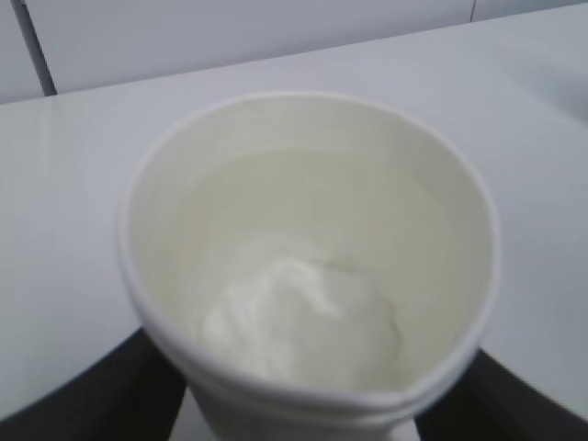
The estimated depth of the spot at pixel (123, 125) from the camera is 28 cm.
Relative to the camera, the spot at pixel (581, 112) sits at a depth of 30 cm.
The camera is separated from the spot at pixel (542, 37) by 41 cm.
The depth of the spot at pixel (406, 31) is 42 cm.
Of the spot at pixel (547, 332) and the spot at pixel (208, 57), the shallower in depth is the spot at pixel (547, 332).
Relative to the camera, the spot at pixel (109, 34) sits at a depth of 32 cm.
Measured in 3D, the distance from the spot at pixel (406, 31) to the spot at pixel (208, 57) is 19 cm.
